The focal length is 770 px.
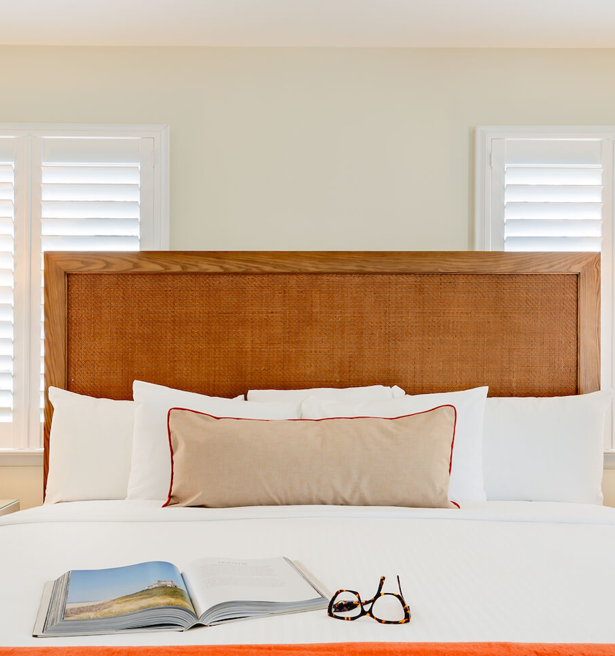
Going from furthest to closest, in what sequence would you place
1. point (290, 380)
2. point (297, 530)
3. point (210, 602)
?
1. point (290, 380)
2. point (297, 530)
3. point (210, 602)

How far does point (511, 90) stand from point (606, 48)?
16.3 inches

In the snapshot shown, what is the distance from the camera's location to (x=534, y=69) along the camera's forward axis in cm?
321

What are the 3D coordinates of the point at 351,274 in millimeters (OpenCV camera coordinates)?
(170, -202, 3011)

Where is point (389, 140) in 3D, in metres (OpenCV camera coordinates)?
(0.34, -0.75, 3.20)

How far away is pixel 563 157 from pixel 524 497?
1431 millimetres

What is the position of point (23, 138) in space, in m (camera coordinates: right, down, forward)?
(-1.12, -0.74, 3.21)

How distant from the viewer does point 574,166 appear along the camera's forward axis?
3.15 m

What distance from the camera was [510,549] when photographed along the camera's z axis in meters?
1.75

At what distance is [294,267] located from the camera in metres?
3.01

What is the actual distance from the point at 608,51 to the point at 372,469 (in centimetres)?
208

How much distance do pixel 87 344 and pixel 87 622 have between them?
1897 millimetres

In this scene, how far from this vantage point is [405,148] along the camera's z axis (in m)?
3.20

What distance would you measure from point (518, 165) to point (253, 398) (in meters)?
1.44

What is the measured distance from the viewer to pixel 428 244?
317cm

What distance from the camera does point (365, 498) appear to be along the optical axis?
2.22 metres

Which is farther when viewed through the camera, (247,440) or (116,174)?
(116,174)

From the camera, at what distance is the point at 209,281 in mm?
3020

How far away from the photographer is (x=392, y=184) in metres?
3.19

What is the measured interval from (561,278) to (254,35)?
1.53m

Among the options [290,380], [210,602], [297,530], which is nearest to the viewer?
[210,602]

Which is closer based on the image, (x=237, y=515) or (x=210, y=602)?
(x=210, y=602)
